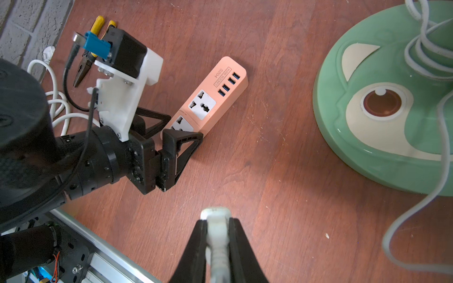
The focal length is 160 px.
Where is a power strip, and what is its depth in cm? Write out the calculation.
Location: (225, 83)
Endpoints: (195, 90), (223, 114)
Size in pixels = √((223 - 195)² + (114 - 90)²) = 37 px
True size ≈ 5.5 cm
Distance from the camera = focal length × true size / size in pixels = 160 × 5.5 / 37 = 23.8 cm
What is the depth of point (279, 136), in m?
0.235
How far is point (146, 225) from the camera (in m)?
0.266
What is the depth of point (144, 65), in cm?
15.9
